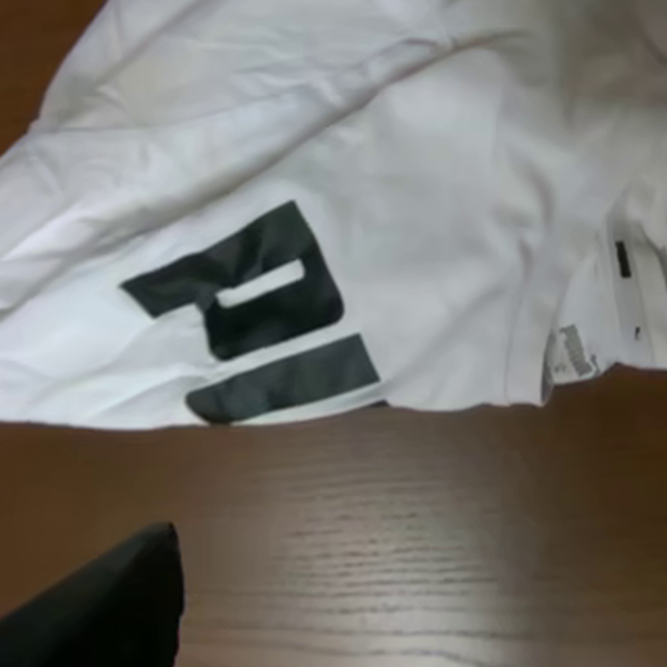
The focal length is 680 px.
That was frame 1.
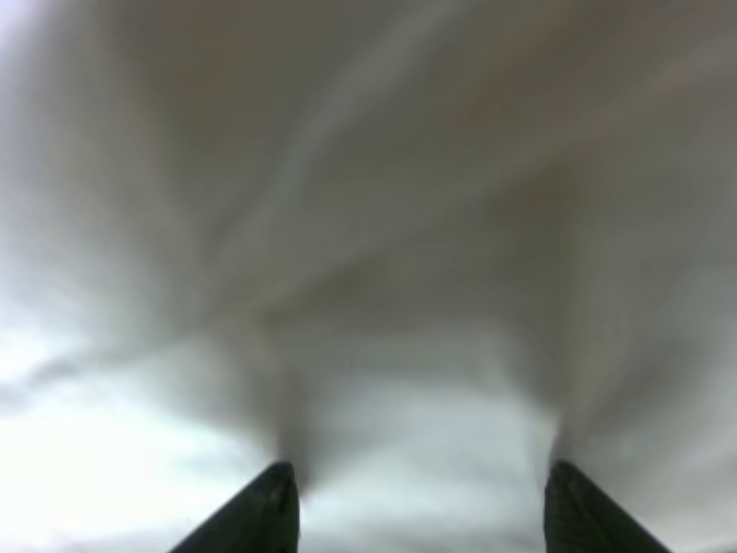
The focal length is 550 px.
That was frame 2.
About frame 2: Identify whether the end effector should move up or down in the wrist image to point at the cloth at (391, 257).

up

